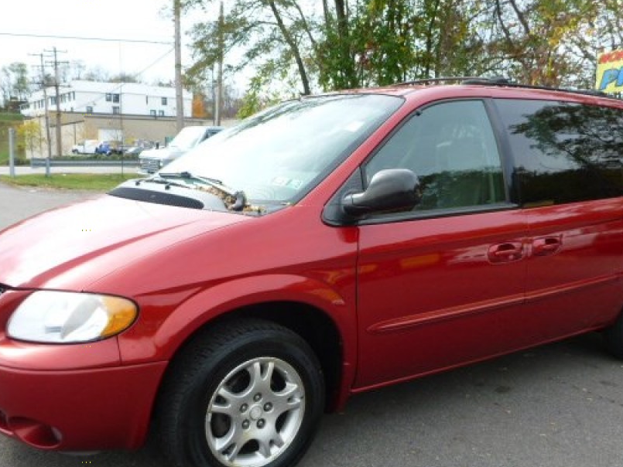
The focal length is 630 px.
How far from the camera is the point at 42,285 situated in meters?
2.34

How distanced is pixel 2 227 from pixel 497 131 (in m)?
8.85

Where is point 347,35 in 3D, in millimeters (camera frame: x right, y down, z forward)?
(684, -3781, 12234)

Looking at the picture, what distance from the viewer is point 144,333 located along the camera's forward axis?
7.54 ft

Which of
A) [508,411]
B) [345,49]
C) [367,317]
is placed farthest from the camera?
[345,49]

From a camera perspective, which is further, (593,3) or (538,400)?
(593,3)

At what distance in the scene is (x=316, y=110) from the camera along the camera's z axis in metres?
3.61

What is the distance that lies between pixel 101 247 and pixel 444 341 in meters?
1.73

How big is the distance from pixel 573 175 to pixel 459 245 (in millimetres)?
1125

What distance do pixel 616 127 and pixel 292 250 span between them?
274cm

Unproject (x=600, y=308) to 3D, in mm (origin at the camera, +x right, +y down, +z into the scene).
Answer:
(1851, 478, 3994)

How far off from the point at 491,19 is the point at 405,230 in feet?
44.4

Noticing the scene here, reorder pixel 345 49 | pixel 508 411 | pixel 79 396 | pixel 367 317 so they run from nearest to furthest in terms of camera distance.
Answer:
1. pixel 79 396
2. pixel 367 317
3. pixel 508 411
4. pixel 345 49

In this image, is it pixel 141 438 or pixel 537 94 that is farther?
pixel 537 94

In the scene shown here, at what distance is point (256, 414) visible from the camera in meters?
2.64

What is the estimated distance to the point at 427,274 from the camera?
3014 millimetres

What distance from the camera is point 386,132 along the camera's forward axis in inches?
121

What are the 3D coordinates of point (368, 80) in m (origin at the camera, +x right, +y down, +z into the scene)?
(1.10, -2.94, 12.20)

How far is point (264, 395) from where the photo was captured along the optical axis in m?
2.64

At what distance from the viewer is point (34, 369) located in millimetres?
2199

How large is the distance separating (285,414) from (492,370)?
1881mm

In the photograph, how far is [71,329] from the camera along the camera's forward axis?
2248mm

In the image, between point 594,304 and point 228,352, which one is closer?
point 228,352
